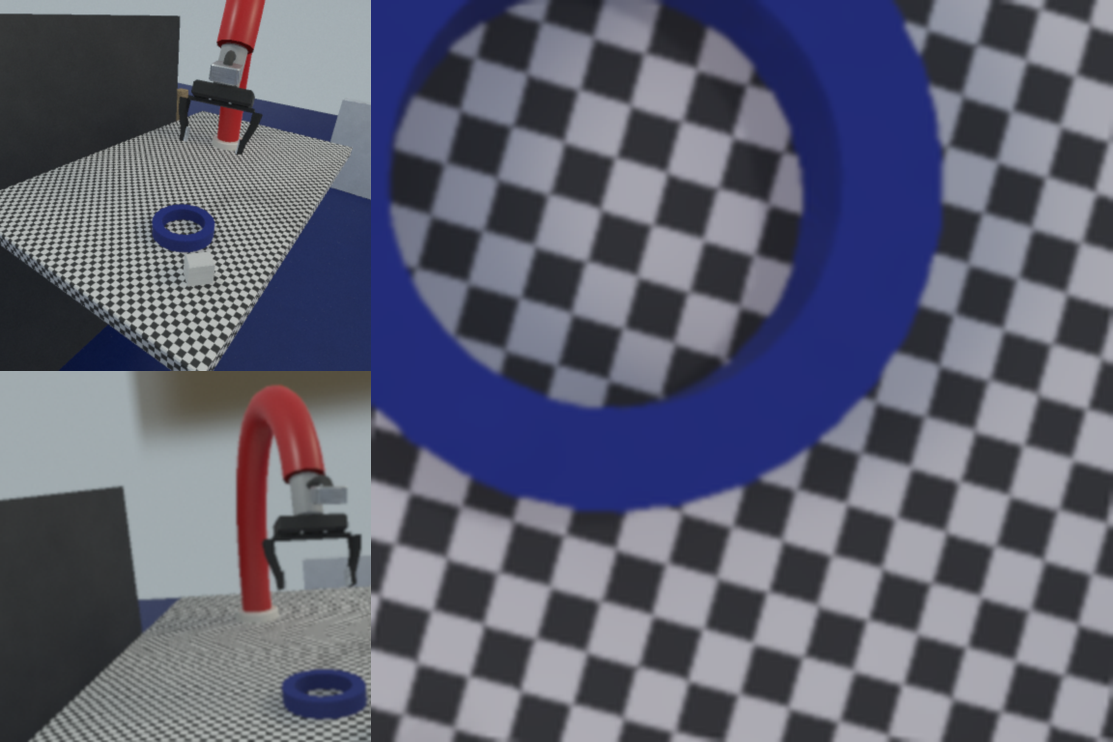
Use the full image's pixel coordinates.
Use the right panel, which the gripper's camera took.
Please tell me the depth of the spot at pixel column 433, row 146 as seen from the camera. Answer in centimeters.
About 25.5 cm
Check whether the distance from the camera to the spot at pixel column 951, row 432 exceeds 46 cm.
No
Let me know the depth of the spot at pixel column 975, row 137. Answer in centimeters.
About 27.9 cm
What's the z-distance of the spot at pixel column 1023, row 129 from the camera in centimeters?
About 28.2 cm
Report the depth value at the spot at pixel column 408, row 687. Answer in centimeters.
About 25.0 cm
